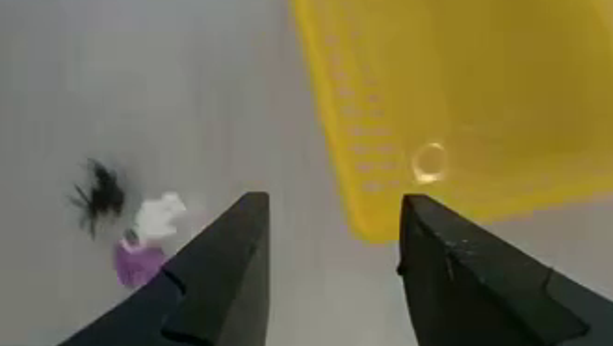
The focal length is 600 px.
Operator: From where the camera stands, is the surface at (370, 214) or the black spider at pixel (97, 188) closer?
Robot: the surface at (370, 214)
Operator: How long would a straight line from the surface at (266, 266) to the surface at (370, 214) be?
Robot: 11.6 centimeters
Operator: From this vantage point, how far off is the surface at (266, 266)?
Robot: 9.1 centimeters
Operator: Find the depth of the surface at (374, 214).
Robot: 20.5 centimeters
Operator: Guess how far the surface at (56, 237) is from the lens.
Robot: 31.7 centimeters
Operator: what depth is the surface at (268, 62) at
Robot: 27.5 centimeters
